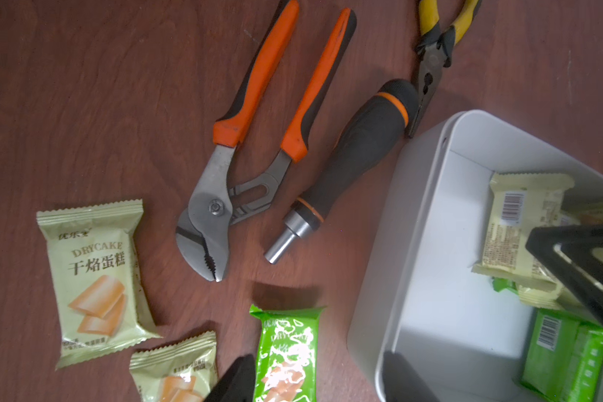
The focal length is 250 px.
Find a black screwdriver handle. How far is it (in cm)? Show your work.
Position in the image: (374, 129)
Edge pixels: (301, 215), (412, 85)
Apparent size = √((412 - 301)² + (215 - 85)²) = 171 px
True size ≈ 11.7 cm
Depth = focal length × true size / apparent size = 250 × 11.7 / 171 = 17.1 cm
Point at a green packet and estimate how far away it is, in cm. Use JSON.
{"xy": [286, 366], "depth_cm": 16.9}
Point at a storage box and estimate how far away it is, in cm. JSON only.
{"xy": [433, 313], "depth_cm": 21.2}
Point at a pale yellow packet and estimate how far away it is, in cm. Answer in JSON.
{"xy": [106, 321], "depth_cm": 14.6}
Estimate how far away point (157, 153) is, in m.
0.167
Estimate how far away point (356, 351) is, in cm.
17.7
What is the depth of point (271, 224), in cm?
18.3
